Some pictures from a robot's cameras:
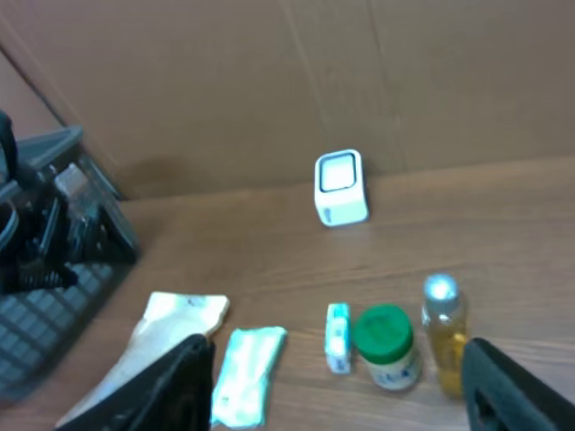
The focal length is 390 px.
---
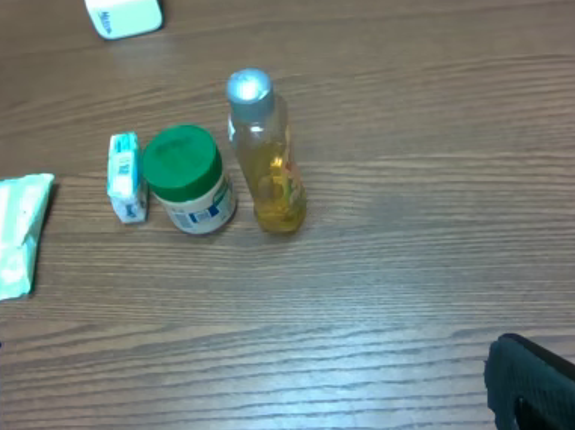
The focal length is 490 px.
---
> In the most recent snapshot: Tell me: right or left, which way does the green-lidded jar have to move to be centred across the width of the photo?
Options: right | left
right
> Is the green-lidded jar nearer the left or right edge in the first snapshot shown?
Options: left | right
right
